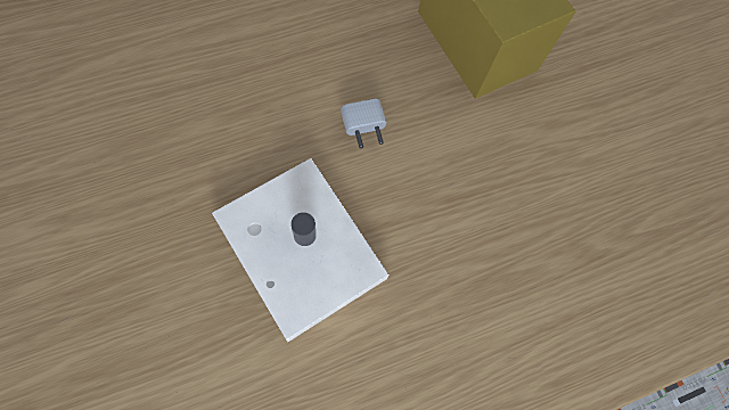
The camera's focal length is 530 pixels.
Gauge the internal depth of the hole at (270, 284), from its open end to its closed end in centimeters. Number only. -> 0.4
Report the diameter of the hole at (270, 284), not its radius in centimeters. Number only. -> 0.7
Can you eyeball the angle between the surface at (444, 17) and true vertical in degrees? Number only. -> 0
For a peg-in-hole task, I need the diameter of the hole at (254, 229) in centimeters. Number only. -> 1.2
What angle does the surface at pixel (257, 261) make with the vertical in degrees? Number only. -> 90
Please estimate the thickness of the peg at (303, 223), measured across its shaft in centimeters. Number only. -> 1.9
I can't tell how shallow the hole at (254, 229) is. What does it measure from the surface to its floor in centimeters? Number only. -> 0.4
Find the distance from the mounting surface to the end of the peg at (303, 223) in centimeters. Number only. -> 3.2
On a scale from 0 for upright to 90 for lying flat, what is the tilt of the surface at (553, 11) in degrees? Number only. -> 90
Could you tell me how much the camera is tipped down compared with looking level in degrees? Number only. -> 70
